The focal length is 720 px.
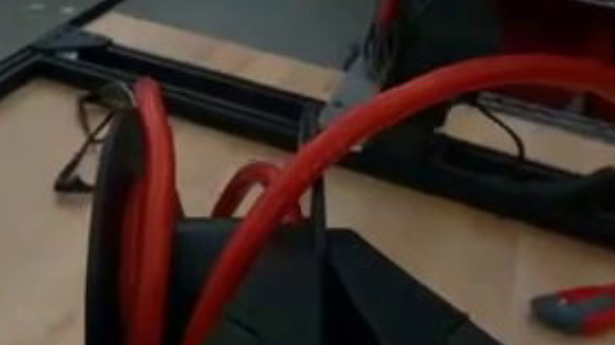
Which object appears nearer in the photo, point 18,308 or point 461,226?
point 18,308

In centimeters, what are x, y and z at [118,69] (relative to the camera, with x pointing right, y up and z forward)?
(-18.6, 10.1, 68.8)

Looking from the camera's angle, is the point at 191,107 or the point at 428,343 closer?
the point at 428,343

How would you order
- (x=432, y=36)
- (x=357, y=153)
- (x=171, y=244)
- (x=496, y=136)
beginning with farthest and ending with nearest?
(x=496, y=136) > (x=357, y=153) > (x=432, y=36) > (x=171, y=244)

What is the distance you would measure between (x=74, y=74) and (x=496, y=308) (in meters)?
0.435

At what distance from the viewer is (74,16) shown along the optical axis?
2.649 m

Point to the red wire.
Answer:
(430, 89)

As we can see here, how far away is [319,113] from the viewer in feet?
2.174

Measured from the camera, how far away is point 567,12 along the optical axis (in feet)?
6.172

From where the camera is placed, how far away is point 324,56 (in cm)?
264.8

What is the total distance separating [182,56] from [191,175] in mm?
202

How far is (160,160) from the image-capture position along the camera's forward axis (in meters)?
0.106

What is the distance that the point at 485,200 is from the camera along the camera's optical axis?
0.607 meters

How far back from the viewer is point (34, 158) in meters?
0.577

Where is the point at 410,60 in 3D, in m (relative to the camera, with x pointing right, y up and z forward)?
(0.077, 0.085, 0.547)

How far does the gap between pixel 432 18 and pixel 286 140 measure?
176 mm

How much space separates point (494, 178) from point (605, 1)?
1.354 metres

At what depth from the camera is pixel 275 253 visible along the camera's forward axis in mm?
96
